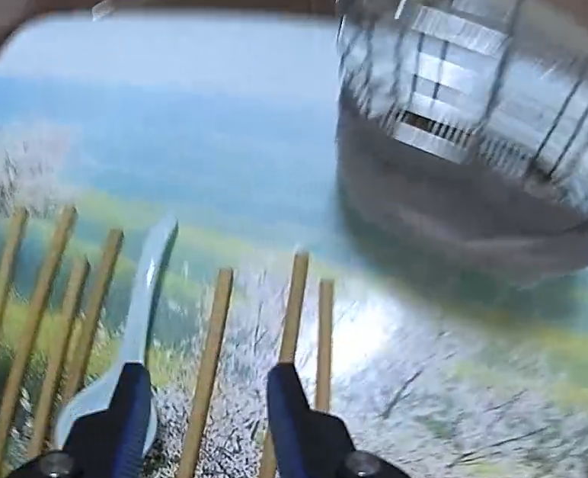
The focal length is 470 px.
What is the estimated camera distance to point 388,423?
0.689 ft

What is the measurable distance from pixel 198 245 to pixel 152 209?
4.1 centimetres

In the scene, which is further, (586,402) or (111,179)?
(111,179)

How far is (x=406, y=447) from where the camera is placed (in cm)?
20.4

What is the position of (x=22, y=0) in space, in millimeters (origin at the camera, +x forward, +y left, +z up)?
(384, 272, 257)

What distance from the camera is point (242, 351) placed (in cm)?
23.1

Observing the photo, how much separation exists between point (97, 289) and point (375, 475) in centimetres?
21.7

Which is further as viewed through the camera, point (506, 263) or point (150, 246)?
point (150, 246)

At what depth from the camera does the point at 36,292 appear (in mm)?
253

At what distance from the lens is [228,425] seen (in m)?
0.214

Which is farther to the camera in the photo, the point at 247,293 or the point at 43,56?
the point at 43,56

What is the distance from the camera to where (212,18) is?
361 mm

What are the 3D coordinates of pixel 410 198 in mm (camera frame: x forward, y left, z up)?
(203, -52, 18)

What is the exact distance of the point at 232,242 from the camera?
26.1 centimetres

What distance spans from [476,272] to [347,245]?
7.4 centimetres

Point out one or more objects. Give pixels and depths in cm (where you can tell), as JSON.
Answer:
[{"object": "blue spoon", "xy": [139, 309], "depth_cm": 24.3}, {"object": "wire utensil holder", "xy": [484, 134]}]

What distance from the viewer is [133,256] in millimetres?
262

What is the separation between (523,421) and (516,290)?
0.070m
